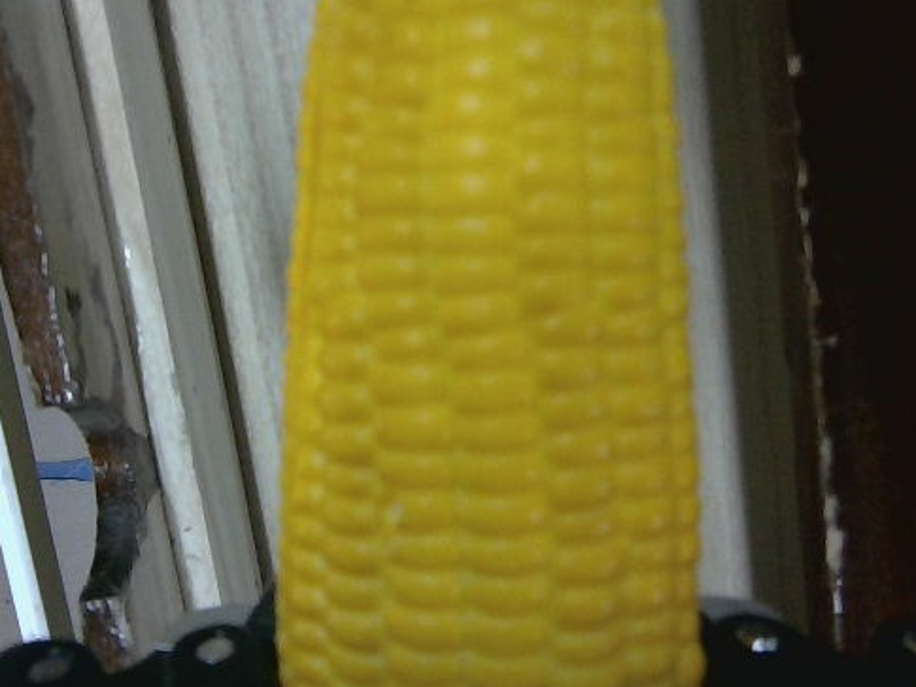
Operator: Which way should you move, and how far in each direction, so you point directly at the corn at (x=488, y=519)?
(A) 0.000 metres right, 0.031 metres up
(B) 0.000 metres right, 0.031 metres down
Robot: (A)
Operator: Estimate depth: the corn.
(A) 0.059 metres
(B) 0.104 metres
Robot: (B)
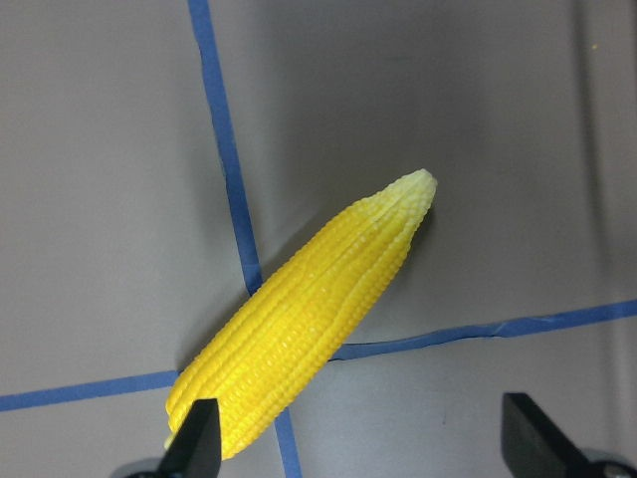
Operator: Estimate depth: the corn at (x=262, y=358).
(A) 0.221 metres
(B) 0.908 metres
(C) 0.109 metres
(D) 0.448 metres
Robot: (A)
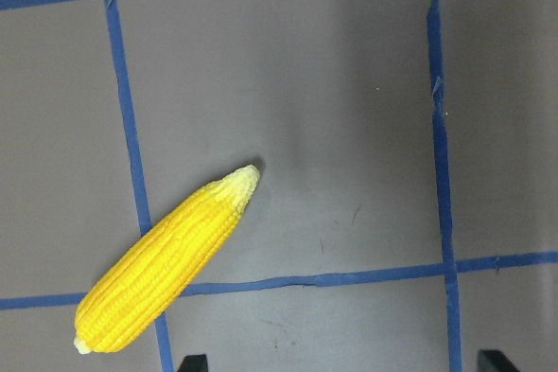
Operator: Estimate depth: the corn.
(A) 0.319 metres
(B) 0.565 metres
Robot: (A)
